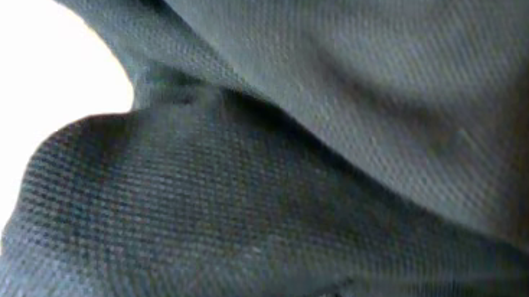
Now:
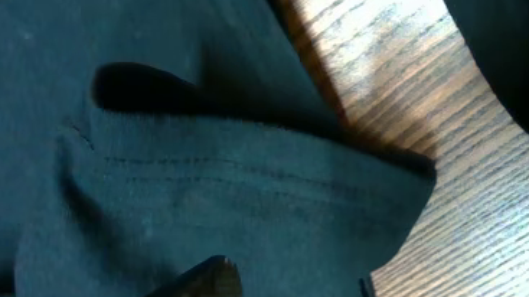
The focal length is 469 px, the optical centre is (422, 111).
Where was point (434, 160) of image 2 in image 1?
out of view
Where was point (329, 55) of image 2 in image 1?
out of view
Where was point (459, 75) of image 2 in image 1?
out of view
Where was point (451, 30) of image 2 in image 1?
out of view
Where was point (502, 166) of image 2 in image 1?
out of view
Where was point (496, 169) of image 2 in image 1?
out of view
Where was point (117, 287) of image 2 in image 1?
out of view
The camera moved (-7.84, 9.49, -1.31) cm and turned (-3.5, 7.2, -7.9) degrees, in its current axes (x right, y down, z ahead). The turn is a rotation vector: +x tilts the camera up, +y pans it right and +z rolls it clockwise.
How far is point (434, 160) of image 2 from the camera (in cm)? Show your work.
Match in image 1: out of view, so can't triangulate
Depth: about 15.8 cm
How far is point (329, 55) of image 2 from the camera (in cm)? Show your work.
Match in image 1: out of view, so can't triangulate
Depth: about 15.2 cm
